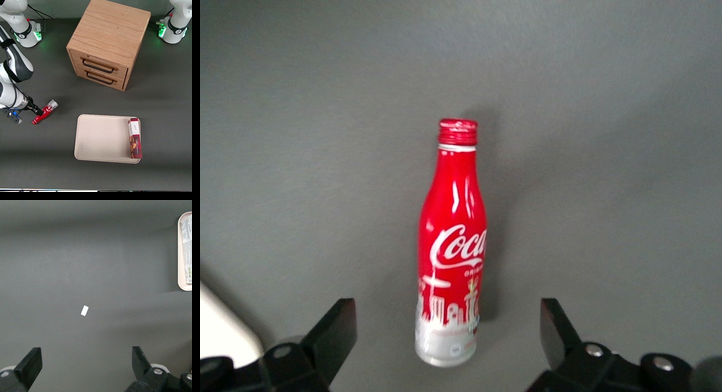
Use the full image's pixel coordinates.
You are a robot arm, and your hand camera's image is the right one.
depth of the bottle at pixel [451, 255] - 19.8 centimetres
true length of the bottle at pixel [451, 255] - 17.3 centimetres
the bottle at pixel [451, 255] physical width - 4.5 centimetres
